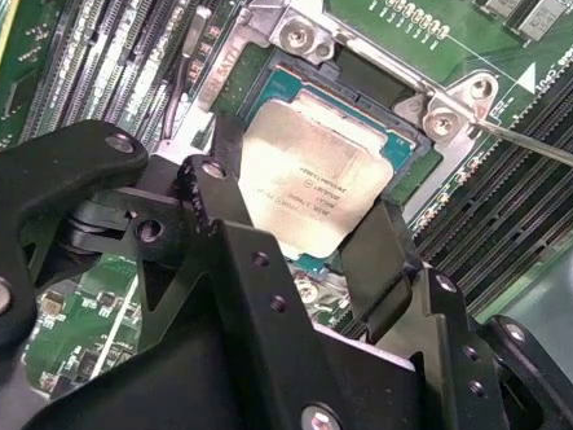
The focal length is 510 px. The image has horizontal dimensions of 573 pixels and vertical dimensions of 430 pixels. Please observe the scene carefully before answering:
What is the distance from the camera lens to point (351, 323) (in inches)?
7.41

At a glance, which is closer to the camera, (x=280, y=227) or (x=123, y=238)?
(x=123, y=238)

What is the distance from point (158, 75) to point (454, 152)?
0.285 ft

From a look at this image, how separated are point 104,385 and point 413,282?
84 millimetres

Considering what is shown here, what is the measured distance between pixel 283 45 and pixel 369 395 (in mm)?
87

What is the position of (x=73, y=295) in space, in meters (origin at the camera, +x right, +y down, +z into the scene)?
(-0.077, 0.029, 0.183)

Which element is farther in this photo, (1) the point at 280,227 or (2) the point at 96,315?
(2) the point at 96,315

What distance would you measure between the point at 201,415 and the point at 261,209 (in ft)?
0.30

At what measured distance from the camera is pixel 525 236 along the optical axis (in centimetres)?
16.7

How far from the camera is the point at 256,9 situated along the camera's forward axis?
0.13 m

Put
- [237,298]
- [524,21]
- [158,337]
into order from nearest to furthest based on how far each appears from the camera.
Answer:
[237,298], [158,337], [524,21]

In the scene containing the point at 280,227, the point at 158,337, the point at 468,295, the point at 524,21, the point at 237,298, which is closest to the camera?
the point at 237,298

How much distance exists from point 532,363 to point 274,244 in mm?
62

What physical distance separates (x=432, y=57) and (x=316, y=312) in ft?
0.31

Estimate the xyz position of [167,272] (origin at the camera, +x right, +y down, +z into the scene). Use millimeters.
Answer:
(-26, 13, 112)

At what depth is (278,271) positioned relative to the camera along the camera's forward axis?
0.09m

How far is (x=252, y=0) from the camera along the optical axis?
0.13 m

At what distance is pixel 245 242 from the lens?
0.298 feet

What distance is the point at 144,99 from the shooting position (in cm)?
14.1

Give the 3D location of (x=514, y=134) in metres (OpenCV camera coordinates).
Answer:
(0.063, -0.022, 0.142)

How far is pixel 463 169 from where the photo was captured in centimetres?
15.4

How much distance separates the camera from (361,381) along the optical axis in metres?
0.09

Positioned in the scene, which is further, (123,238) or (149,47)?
(149,47)
